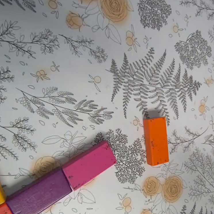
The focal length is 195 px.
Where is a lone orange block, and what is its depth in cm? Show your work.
Pixel: (156, 141)
Edges: (154, 118), (158, 164)
Size in pixels = √((158 − 154)² + (164 − 118)²) = 46 px
Real size ≈ 5.9 cm
Distance = focal length × real size ÷ size in pixels = 195 × 5.9 ÷ 46 = 25.0 cm
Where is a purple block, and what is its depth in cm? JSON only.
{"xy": [39, 195], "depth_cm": 20.5}
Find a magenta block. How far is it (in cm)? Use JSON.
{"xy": [88, 164], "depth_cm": 22.5}
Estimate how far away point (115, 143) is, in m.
0.254
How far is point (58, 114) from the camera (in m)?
0.221
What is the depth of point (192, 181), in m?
0.316
